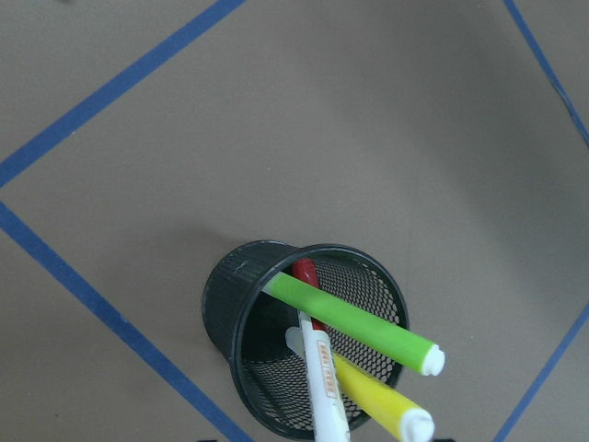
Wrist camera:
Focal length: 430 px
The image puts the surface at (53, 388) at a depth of 0.24m.
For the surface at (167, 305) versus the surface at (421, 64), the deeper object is the surface at (421, 64).
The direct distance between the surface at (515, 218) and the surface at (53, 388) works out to 0.36m.
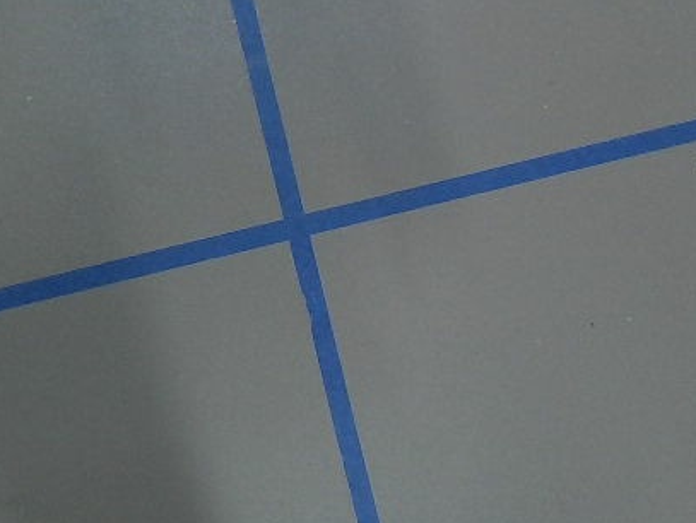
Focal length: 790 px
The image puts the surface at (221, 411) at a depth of 0.36m.
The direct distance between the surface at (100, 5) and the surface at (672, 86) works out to 0.27m.
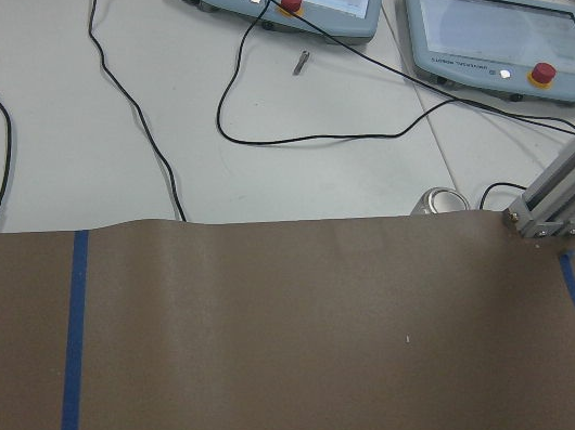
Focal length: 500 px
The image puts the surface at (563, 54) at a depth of 0.76m.
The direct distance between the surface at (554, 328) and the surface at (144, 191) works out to 0.41m.
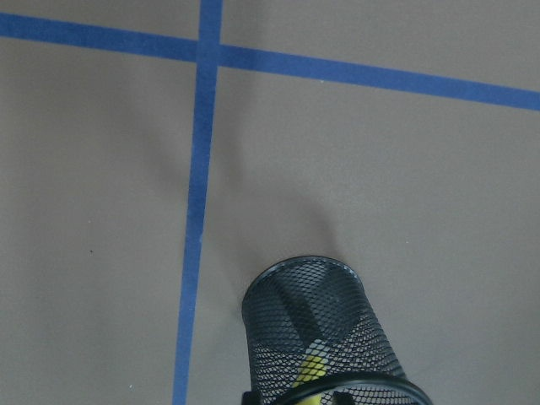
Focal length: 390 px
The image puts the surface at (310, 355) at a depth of 0.19m.
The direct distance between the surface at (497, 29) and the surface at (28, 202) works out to 0.26m.
